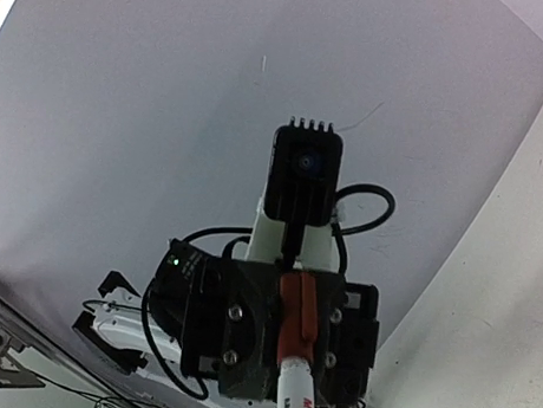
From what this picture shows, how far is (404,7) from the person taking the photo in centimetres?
64.2

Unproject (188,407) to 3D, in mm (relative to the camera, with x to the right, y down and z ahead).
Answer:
(-174, 409, 745)

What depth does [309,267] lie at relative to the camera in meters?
0.22

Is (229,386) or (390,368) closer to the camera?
(229,386)

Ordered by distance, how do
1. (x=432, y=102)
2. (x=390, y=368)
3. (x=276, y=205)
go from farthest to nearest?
1. (x=432, y=102)
2. (x=390, y=368)
3. (x=276, y=205)

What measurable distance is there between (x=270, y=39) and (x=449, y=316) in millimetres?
532

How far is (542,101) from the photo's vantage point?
66.0 cm

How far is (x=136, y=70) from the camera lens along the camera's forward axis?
2.158ft

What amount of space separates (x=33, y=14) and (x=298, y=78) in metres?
0.53

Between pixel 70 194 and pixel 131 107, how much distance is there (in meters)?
0.20

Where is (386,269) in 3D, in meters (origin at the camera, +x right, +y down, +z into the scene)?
(0.206, 0.115, 0.703)

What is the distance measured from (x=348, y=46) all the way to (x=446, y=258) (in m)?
0.41

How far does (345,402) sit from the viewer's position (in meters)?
0.19

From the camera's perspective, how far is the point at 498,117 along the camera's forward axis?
666 millimetres

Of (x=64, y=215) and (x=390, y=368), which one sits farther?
(x=64, y=215)

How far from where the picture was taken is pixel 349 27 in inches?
25.52

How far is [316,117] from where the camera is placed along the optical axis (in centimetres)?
66.9

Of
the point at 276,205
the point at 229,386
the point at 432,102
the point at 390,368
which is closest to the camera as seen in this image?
the point at 229,386

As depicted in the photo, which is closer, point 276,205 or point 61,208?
point 276,205

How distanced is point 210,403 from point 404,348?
0.33 metres

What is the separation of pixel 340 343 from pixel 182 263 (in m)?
0.13

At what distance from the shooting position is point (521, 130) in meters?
0.67

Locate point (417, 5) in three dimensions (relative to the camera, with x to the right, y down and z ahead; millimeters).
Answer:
(255, -360, 641)
